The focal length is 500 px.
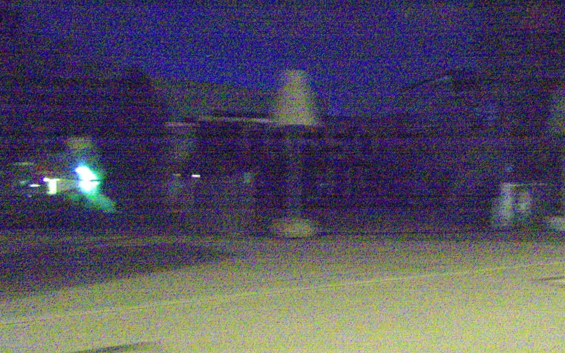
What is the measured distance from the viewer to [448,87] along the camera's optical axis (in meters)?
35.6

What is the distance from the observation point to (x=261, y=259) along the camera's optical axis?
1037cm

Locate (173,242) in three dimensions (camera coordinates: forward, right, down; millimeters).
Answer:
(13387, -2876, 1700)

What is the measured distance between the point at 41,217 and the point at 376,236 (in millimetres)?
11697

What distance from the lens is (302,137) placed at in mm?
45203

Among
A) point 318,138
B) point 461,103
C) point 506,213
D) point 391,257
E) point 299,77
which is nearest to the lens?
point 391,257

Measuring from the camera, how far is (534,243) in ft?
43.1

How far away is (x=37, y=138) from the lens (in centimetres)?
2043

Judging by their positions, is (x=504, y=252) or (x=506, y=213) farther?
(x=506, y=213)

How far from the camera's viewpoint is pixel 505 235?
50.3ft

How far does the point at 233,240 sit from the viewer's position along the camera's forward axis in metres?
14.1

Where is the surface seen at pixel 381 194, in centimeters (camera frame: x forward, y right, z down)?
(4609, 932, 164)

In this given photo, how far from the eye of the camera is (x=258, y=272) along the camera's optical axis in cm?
847

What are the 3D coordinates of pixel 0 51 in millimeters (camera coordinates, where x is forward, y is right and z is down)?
(18341, -9991, -4281)

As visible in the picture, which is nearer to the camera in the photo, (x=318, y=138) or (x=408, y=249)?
(x=408, y=249)

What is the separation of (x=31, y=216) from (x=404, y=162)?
31.8 metres

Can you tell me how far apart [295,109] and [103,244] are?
22.3 feet

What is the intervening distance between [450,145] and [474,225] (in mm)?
14757

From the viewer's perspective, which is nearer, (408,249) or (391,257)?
(391,257)

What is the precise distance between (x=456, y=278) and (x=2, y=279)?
747 centimetres

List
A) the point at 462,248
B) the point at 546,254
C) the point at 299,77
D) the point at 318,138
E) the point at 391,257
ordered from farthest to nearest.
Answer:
1. the point at 318,138
2. the point at 299,77
3. the point at 462,248
4. the point at 546,254
5. the point at 391,257

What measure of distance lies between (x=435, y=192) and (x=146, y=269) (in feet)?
94.8

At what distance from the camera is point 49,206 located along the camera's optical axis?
1754 cm
